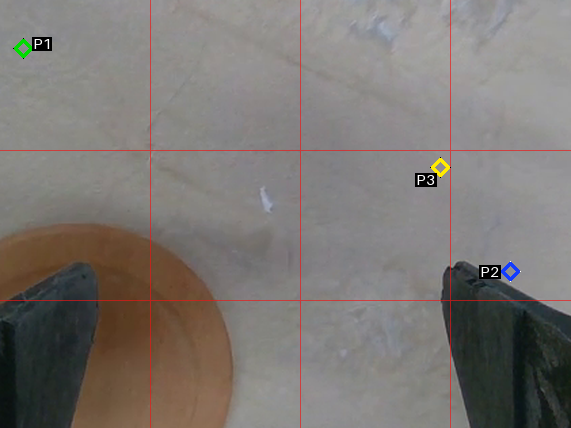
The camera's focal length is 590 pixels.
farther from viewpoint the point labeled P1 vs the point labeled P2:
point labeled P2
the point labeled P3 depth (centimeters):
20.8
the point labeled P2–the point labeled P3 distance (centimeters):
5.2
